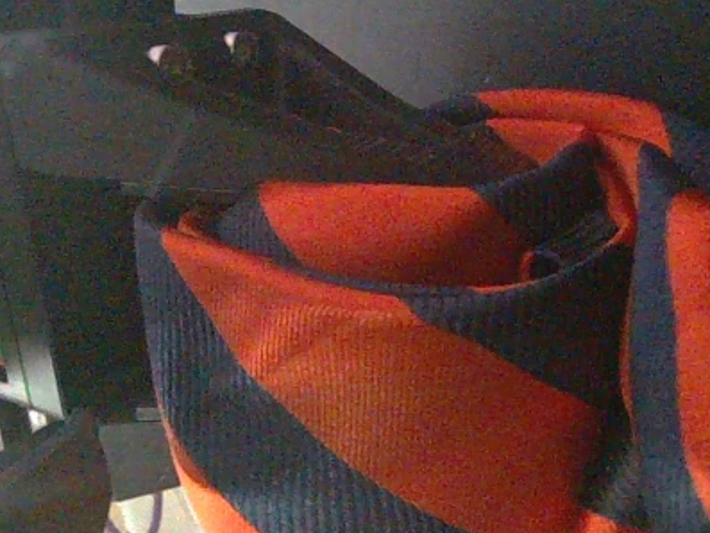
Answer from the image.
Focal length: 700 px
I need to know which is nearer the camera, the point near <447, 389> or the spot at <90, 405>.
The point near <447, 389>.
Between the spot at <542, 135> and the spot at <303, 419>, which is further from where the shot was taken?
The spot at <542, 135>.
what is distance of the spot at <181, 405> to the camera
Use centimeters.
9.3 cm.
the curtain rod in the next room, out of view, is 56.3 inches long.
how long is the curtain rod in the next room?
56.3 inches
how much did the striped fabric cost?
i can't tell its price from a photo.
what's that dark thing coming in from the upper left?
it looks like a gripper finger with a couple of shiny screws or bolts on it.
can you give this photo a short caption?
striped ribbed fabric beside a dark gripper
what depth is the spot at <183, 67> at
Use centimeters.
12.1 cm.
